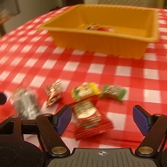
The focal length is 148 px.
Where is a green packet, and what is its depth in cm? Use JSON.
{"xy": [114, 91], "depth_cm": 23.2}
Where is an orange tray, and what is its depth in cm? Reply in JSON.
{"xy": [102, 42], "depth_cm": 30.1}
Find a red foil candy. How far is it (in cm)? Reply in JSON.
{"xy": [53, 93], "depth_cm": 23.1}
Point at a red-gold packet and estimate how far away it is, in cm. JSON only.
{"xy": [86, 113], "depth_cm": 18.3}
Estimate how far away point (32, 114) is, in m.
0.195
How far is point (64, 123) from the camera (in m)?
0.102
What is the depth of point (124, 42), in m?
0.282
